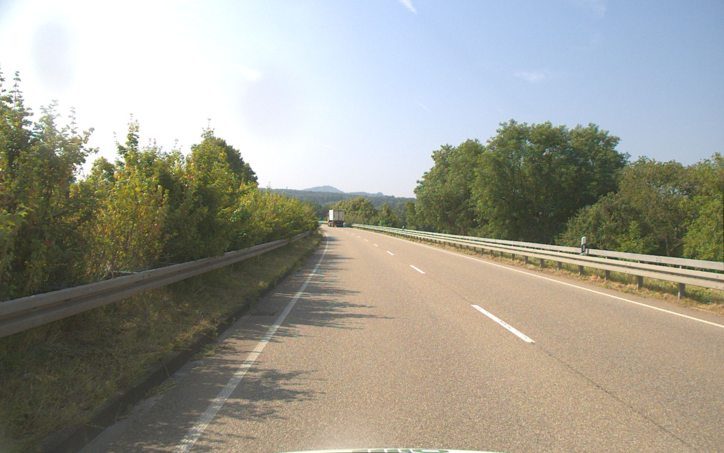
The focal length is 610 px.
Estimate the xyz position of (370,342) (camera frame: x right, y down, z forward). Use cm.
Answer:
(4, 152, 813)

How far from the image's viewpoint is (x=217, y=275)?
12.8 metres

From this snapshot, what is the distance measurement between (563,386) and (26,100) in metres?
6.03

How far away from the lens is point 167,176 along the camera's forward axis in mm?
10375

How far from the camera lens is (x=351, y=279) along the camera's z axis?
17600 mm

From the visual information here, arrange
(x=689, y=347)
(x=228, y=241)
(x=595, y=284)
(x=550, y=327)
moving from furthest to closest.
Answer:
(x=595, y=284) → (x=228, y=241) → (x=550, y=327) → (x=689, y=347)

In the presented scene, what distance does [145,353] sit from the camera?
6.27 m

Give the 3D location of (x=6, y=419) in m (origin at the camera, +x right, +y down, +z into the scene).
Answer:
(-2.33, 1.20, 3.92)

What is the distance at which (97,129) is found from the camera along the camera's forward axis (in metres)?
7.38

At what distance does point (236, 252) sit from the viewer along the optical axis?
1439 cm

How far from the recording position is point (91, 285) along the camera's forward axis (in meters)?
6.36

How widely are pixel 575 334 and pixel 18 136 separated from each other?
298 inches

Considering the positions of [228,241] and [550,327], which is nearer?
[550,327]

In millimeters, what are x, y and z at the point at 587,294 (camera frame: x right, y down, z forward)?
(5194, 1619, 14421)

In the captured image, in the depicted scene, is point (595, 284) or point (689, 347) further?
point (595, 284)

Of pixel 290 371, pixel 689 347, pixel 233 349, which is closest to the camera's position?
pixel 290 371

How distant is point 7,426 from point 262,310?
721 cm

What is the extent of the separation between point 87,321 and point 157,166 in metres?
4.29

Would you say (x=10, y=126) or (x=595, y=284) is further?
(x=595, y=284)

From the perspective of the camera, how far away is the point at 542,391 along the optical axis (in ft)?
19.0

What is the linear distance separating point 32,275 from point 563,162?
71.9m

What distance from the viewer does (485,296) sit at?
1379cm

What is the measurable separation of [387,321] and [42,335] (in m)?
5.42
